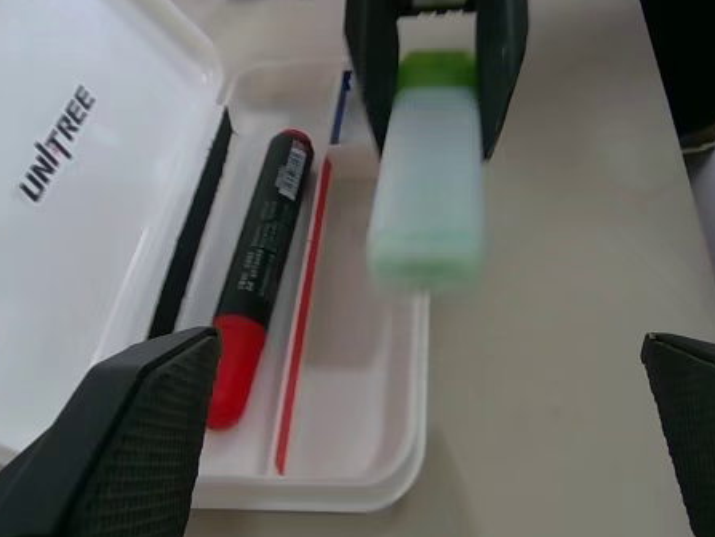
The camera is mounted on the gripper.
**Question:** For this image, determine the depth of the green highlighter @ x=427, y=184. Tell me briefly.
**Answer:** The green highlighter @ x=427, y=184 sits 15.6cm from the camera.

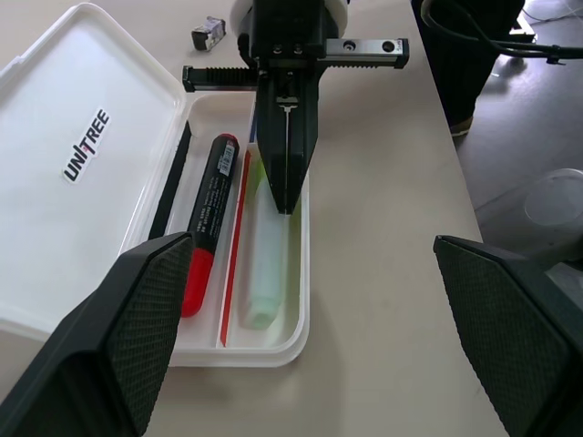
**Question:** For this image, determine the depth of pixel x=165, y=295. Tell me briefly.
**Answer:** Pixel x=165, y=295 sits 8.2cm from the camera.

